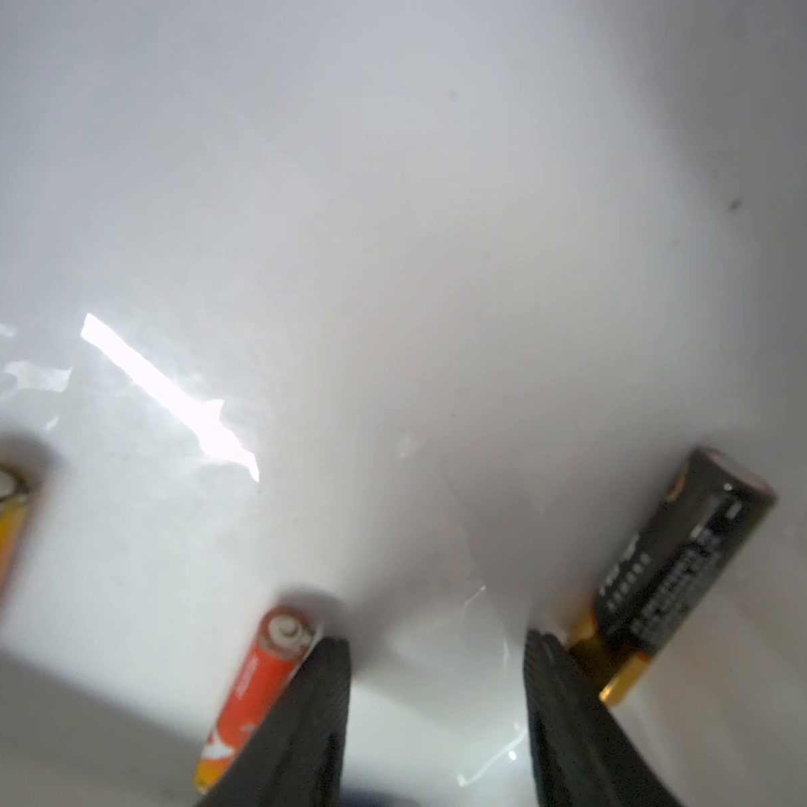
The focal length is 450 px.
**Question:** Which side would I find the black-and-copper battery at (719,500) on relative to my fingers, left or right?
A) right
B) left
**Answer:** A

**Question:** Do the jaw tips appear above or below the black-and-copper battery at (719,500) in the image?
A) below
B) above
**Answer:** A

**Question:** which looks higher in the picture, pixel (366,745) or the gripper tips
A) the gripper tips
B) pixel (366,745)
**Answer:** A

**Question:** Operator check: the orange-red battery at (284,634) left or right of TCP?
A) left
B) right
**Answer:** A

